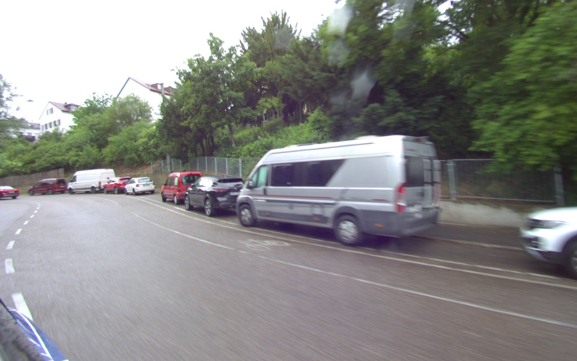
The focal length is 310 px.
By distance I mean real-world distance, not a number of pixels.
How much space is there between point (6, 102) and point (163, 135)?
74.2 m

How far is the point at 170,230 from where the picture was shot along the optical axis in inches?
388

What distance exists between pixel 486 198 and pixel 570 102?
3.47 meters

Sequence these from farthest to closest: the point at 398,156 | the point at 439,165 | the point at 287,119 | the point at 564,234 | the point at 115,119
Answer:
the point at 115,119 → the point at 287,119 → the point at 439,165 → the point at 398,156 → the point at 564,234

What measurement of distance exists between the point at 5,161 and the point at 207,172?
41.8 metres

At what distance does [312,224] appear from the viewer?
8.20m

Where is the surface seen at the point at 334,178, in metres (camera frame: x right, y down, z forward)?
(1.13, -0.04, 7.62)

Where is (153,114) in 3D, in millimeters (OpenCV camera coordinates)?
(-22896, -10783, 52775)

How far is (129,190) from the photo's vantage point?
1086 inches

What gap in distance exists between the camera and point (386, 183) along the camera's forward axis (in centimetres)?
668

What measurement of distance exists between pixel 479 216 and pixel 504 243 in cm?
196

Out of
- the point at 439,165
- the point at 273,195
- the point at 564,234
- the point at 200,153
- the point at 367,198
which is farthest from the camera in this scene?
the point at 200,153

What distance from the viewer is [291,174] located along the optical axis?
8.78 meters

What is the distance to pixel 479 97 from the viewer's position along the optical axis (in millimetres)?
9173

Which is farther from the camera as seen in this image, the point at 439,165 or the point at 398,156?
the point at 439,165

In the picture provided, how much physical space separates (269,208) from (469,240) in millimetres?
5917

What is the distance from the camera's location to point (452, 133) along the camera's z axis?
10.3 metres

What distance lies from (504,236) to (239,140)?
930 inches

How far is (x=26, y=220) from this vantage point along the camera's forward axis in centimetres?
1418

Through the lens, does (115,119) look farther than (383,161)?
Yes

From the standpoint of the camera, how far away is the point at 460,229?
886 cm

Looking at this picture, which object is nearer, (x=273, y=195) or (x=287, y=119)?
(x=273, y=195)

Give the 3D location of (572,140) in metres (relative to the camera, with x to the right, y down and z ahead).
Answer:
(6.27, -0.86, 6.99)
